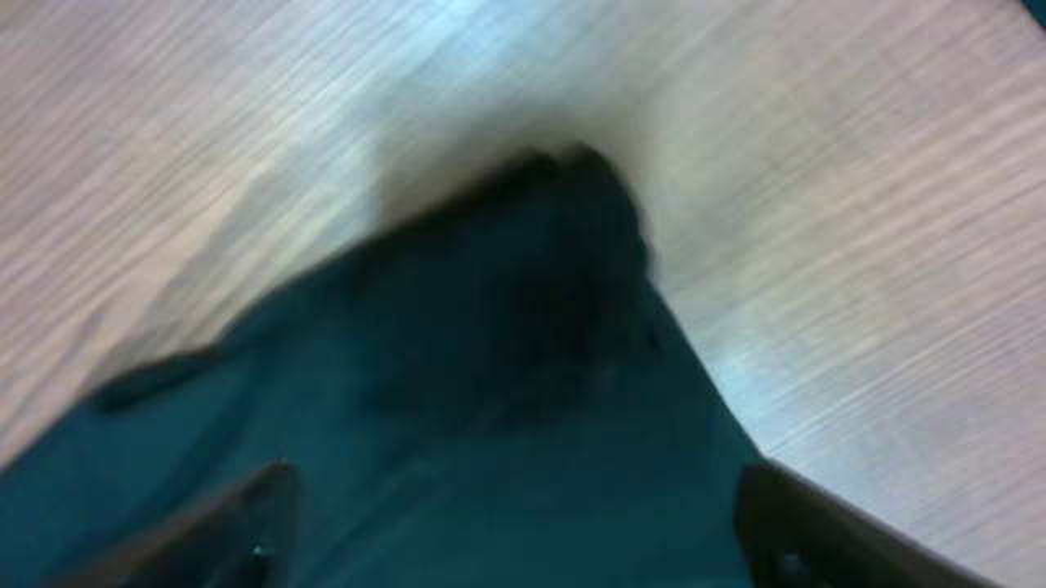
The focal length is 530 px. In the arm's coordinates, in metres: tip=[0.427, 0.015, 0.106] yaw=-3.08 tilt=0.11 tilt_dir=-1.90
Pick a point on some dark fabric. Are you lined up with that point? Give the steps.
Dark fabric: pixel (466, 376)
Spot straight below the gripper: (507, 291)
Gap right in the image ~ -0.016 m
Gap up in the image ~ -0.036 m
Image right, in the arm's axes = (cos(yaw), sin(yaw)) = (cos(-3.08), sin(-3.08)) = (-0.998, -0.062)
Image up, in the arm's axes = (-sin(yaw), cos(yaw)) = (0.062, -0.998)
Move = gap right * image right + gap up * image up = -0.016 * (-0.998, -0.062) + (-0.036) * (0.062, -0.998) = (0.014, 0.037) m
New position = tip + move = (0.427, 0.015) + (0.014, 0.037) = (0.441, 0.052) m
Distance to move = sqrt(0.014**2 + 0.037**2) = 0.040 m
Lined up (within 0.02 m)? 0.040 >= 0.02, so no
